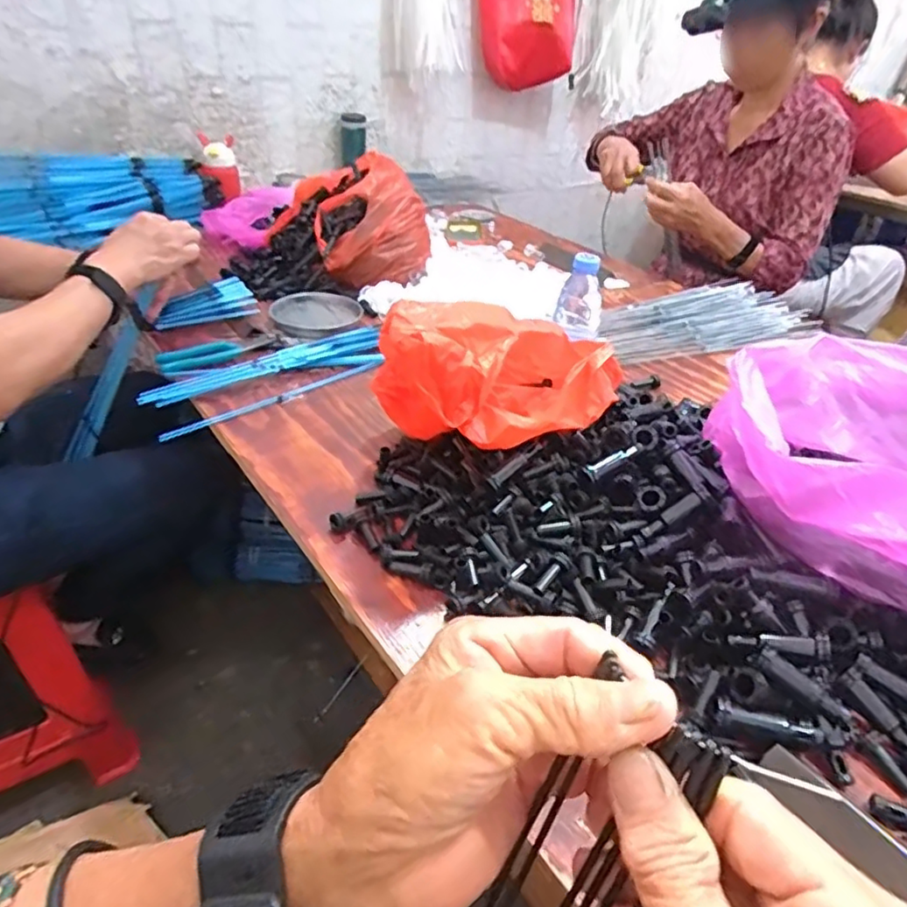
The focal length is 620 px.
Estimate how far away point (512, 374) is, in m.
0.549
